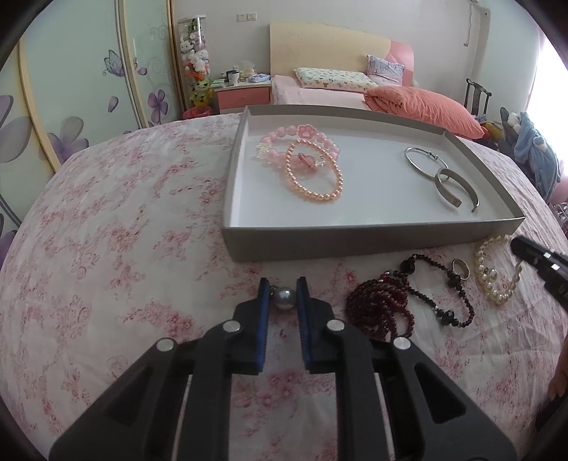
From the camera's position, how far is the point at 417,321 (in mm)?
111

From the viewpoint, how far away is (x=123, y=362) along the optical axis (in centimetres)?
8.9

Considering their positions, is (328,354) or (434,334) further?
(434,334)

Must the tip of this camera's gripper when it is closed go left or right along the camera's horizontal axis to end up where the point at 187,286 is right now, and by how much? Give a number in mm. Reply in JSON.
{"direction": "left", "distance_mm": 61}

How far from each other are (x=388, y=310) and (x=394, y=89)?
1.313 meters

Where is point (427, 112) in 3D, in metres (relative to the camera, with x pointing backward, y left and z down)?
(-0.826, -0.756, -0.619)

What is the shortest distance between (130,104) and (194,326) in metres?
1.457

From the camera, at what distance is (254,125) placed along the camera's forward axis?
248 millimetres

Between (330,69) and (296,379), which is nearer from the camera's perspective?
(296,379)

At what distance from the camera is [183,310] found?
11.7 centimetres

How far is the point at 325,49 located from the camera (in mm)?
1420

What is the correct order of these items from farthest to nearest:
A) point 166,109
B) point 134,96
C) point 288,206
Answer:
point 166,109, point 134,96, point 288,206

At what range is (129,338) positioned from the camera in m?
0.100

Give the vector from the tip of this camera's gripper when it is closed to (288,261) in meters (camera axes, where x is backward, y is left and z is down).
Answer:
(-0.010, -0.004, -0.015)

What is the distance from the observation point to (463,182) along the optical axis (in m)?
0.196

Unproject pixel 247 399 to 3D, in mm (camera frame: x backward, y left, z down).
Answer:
(-86, 18, 86)

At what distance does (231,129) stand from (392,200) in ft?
0.725

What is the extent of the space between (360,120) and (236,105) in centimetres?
165.6

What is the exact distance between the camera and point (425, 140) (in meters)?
0.266

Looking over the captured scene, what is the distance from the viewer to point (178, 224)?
0.160 metres

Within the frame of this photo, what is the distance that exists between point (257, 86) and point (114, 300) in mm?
1799

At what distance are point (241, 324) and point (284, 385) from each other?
0.164 ft

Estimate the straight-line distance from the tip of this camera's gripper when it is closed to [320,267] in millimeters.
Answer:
28

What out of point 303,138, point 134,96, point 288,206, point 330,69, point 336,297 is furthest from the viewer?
point 330,69

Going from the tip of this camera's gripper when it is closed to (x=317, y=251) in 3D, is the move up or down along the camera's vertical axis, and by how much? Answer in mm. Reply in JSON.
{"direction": "up", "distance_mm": 23}

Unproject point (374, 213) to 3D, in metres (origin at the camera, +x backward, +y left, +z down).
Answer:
(-0.168, -0.075, -0.015)

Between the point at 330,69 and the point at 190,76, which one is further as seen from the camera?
the point at 330,69
